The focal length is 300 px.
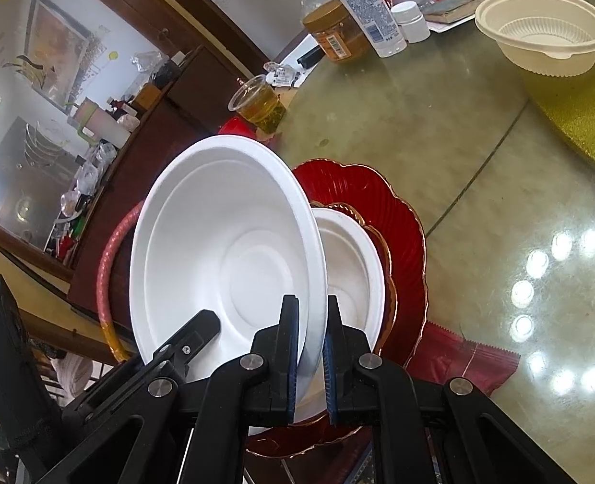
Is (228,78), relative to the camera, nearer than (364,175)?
No

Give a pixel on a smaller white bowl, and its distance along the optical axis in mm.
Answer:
(349,262), 159 mm

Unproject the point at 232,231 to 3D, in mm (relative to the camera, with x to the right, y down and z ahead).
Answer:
(-41, -6, 181)

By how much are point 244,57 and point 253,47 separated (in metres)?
0.080

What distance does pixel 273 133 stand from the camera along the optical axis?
0.425 metres

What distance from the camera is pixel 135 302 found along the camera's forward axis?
0.170m

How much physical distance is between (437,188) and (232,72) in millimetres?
1449

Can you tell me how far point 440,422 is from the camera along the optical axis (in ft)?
0.201

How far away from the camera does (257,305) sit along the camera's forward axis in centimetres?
17.4

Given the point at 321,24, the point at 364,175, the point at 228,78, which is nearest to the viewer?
the point at 364,175

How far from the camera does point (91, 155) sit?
2.998ft

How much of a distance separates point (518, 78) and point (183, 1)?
166.5cm

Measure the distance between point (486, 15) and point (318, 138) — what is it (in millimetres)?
251

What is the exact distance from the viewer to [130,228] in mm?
906

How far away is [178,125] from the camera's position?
1092mm

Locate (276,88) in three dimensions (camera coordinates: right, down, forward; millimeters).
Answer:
(-42, -287, 502)

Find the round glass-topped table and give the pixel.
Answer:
[479, 151]

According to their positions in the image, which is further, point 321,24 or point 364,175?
point 321,24

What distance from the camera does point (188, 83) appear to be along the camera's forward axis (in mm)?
1123
